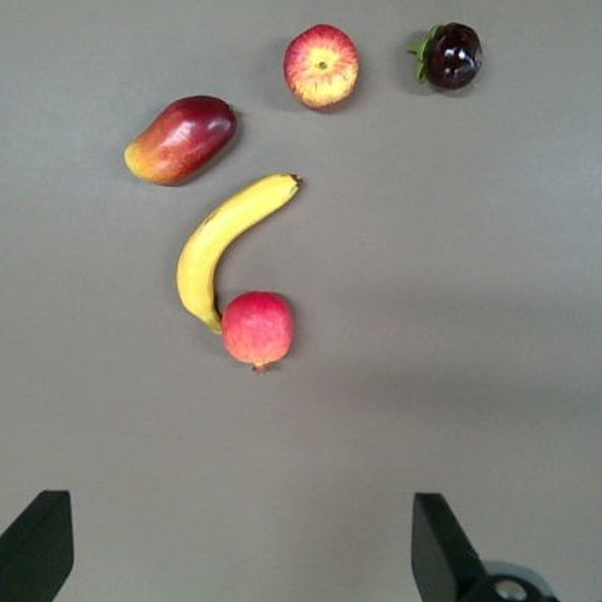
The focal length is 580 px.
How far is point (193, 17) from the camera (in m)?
0.606
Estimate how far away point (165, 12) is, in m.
0.607
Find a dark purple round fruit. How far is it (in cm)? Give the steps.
Position in the image: (454, 50)
Edges: (451, 23), (451, 88)
Apparent size = 88 − 23 = 65 px
Physical size ≈ 6.1 cm
Distance from the camera = focal length × physical size / apparent size = 580 × 6.1 / 65 = 54.4 cm
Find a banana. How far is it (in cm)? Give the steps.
Position in the image: (262, 199)
Edges: (190, 311), (262, 178)
Apparent size = √((262 − 190)² + (311 − 178)²) = 151 px
Physical size ≈ 16.2 cm
Distance from the camera = focal length × physical size / apparent size = 580 × 16.2 / 151 = 62.2 cm
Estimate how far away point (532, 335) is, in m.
0.644
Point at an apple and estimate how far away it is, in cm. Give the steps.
Position in the image: (321, 59)
Edges: (288, 86), (355, 46)
Apparent size = √((355 − 288)² + (86 − 46)²) = 78 px
Physical size ≈ 7.3 cm
Distance from the camera = focal length × physical size / apparent size = 580 × 7.3 / 78 = 54.3 cm
